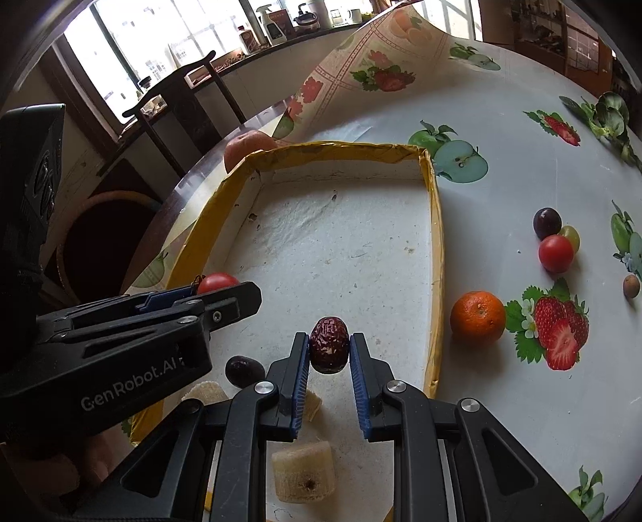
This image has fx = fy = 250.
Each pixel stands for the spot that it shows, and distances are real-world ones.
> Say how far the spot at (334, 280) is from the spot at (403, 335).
6.6 cm
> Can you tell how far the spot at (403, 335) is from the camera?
15.0 cm
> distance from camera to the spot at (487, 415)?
5.9 cm
